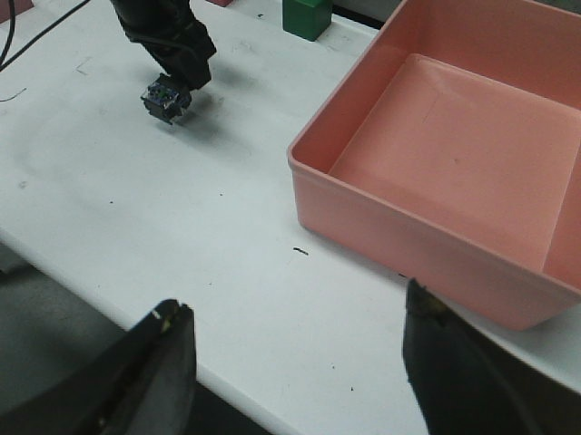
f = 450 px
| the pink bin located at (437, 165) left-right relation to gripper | right |
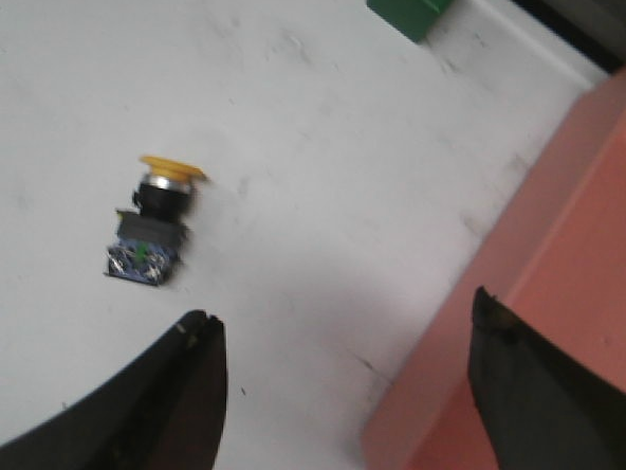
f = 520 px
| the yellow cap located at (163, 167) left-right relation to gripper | left |
